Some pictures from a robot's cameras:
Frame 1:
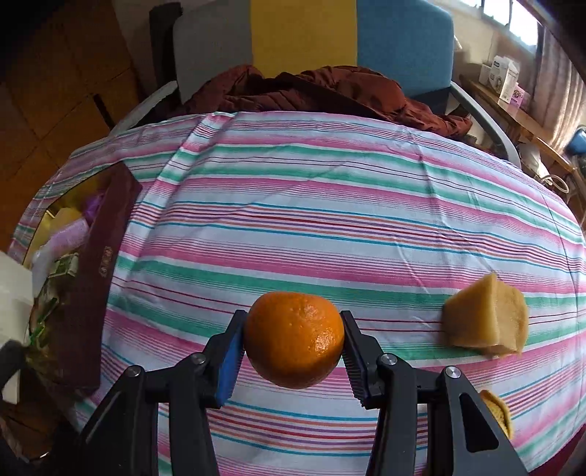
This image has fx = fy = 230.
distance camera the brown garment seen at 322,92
about 13.7 inches

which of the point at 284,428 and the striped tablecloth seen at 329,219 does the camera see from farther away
the striped tablecloth seen at 329,219

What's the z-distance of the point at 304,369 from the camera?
about 3.4 inches

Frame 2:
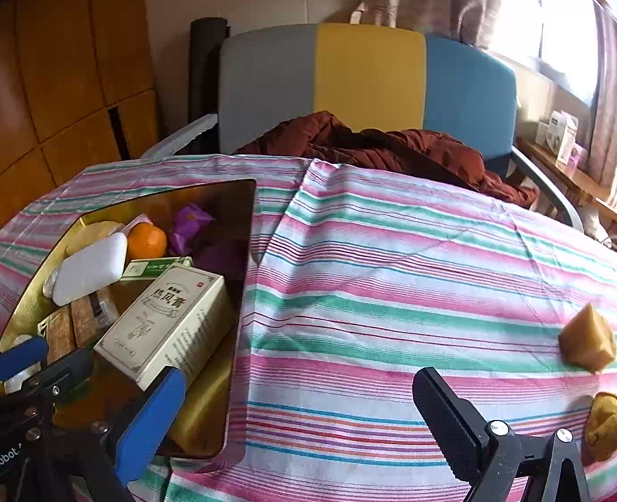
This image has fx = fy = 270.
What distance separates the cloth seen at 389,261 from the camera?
about 10.7 inches

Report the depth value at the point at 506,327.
about 8.3 inches

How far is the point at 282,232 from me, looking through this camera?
about 12.0 inches

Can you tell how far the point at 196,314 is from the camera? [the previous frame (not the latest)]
about 6.6 inches

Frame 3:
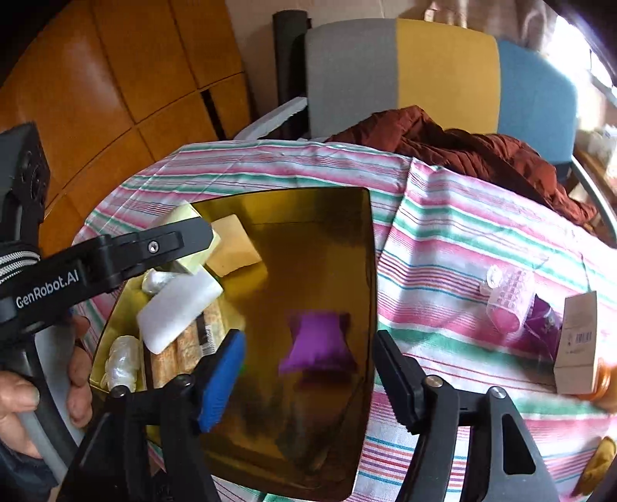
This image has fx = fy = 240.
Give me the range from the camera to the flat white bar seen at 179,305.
about 7.8 inches

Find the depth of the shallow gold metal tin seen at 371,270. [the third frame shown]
about 7.0 inches

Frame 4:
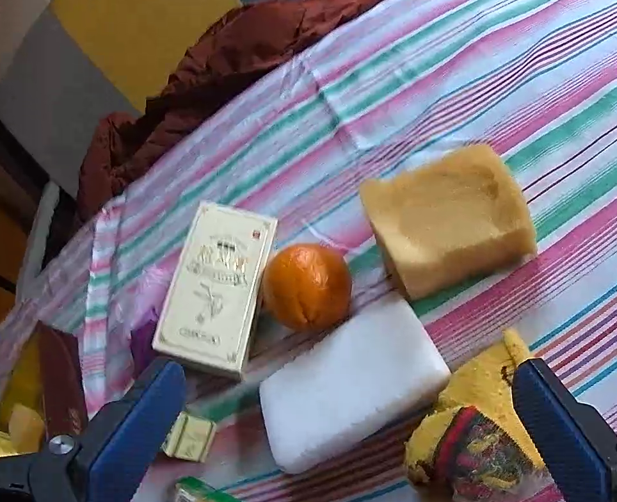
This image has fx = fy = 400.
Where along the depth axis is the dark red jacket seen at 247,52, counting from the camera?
about 19.3 inches

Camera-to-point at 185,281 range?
about 8.5 inches

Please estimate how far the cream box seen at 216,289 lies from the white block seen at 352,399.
about 3.8 inches

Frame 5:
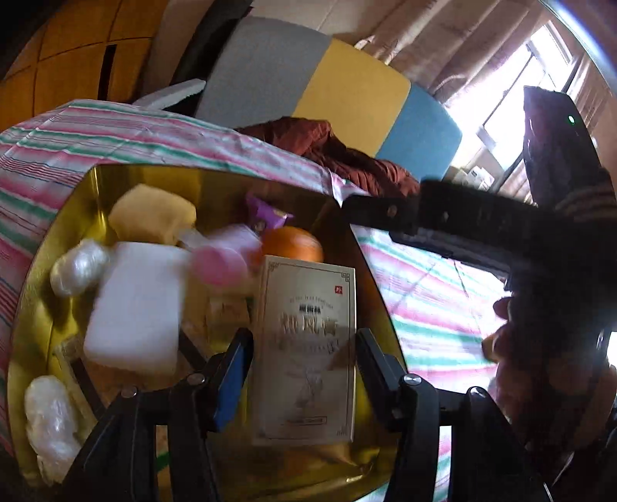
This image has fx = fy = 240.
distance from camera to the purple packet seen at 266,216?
about 8.6 inches

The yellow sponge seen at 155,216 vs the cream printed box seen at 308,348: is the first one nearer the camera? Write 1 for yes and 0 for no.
0

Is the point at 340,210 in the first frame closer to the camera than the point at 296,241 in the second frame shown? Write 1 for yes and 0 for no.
1

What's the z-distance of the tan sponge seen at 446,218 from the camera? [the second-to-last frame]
about 6.6 inches

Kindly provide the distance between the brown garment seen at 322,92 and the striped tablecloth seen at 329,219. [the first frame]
about 12.4 inches

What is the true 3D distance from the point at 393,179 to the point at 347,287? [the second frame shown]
about 10.0 inches

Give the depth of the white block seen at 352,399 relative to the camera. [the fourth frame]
about 6.7 inches

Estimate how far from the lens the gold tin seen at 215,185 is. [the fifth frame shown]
about 8.6 inches

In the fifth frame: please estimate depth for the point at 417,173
about 35.9 inches

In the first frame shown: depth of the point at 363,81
about 13.2 inches

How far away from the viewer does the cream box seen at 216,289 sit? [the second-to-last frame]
about 8.5 inches

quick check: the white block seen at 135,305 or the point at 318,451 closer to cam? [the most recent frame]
the white block seen at 135,305

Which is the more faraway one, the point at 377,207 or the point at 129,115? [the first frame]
the point at 129,115

